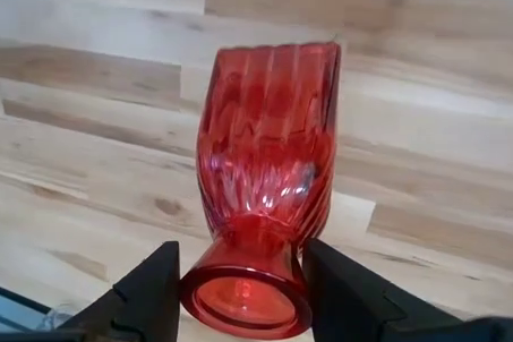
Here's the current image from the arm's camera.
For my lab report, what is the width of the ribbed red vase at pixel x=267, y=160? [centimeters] 4.1 centimeters
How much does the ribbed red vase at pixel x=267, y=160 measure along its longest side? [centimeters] 9.1 centimeters
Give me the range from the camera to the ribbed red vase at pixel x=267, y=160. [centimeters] 10.7 centimeters
